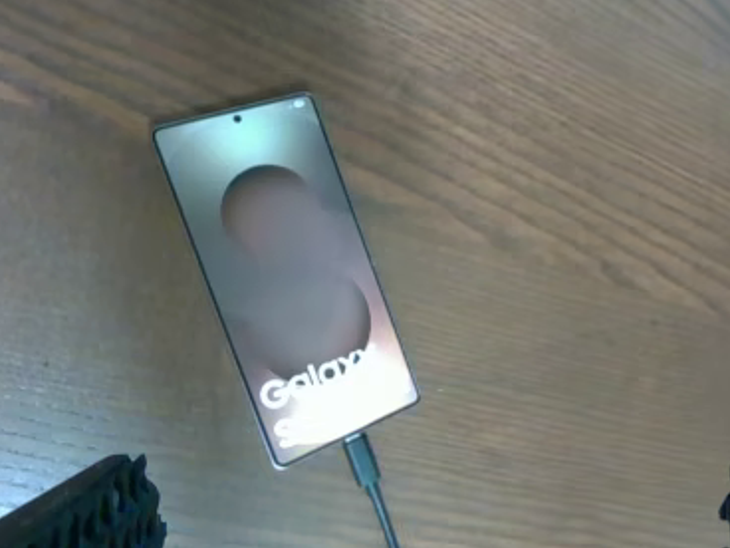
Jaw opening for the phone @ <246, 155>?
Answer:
About 7.4 cm.
